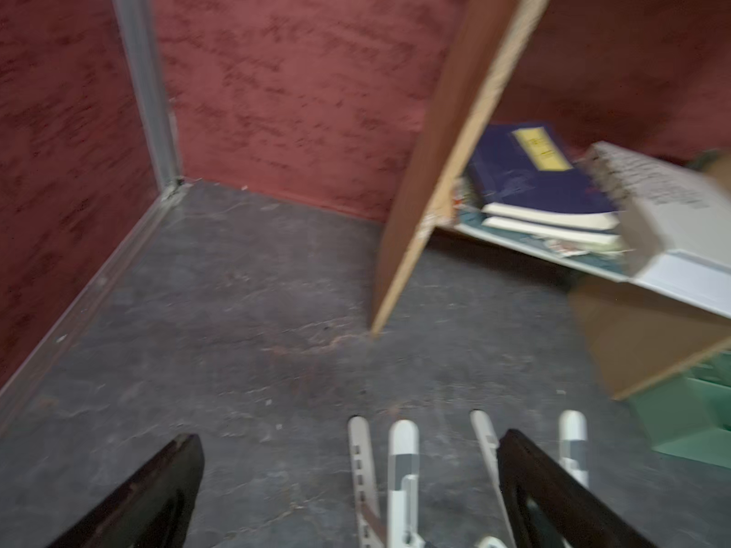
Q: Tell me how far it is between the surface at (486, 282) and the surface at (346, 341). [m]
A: The distance is about 0.309 m.
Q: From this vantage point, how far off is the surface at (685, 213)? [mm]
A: 342 mm from the camera.
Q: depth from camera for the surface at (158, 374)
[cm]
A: I'd say 34.4 cm.
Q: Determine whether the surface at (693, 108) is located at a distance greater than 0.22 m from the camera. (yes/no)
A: Yes
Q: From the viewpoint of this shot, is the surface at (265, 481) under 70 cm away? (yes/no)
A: Yes
